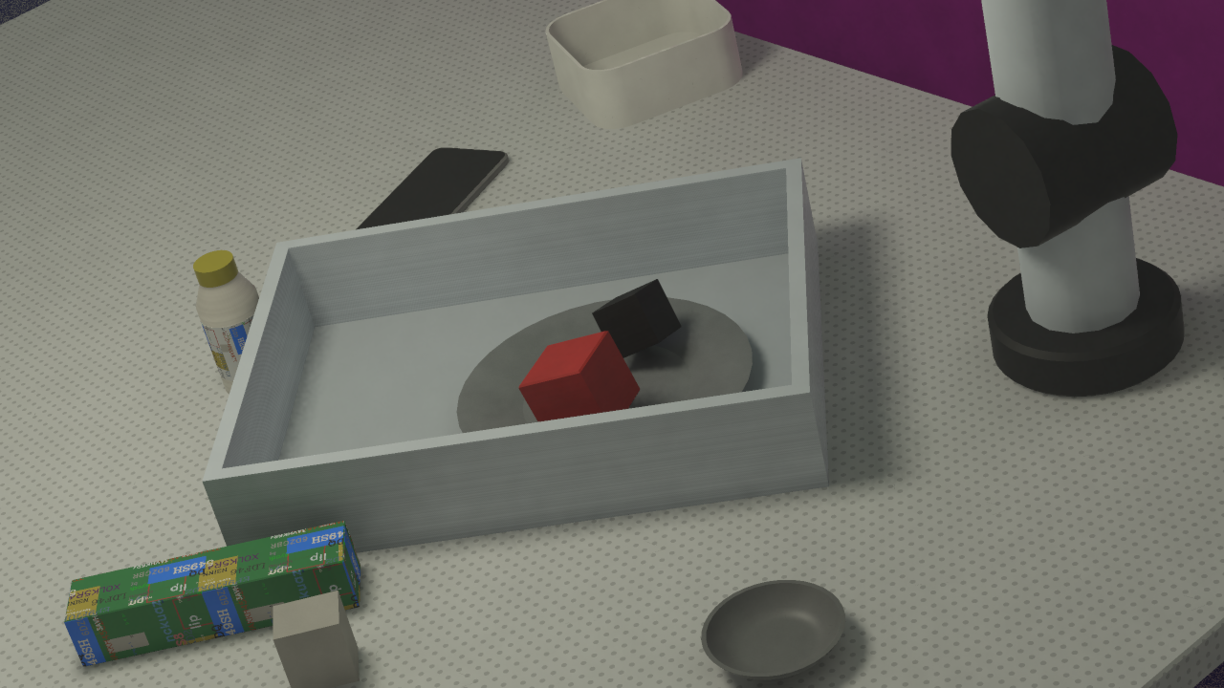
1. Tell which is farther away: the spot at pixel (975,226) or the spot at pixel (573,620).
the spot at pixel (975,226)
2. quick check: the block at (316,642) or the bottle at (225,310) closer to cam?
the block
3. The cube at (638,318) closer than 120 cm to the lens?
no
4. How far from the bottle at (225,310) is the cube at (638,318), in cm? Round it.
approximately 31 cm
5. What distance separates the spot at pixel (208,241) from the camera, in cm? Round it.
approximately 202 cm
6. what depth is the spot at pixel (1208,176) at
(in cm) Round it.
approximately 204 cm
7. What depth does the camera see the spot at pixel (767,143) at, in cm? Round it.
approximately 195 cm
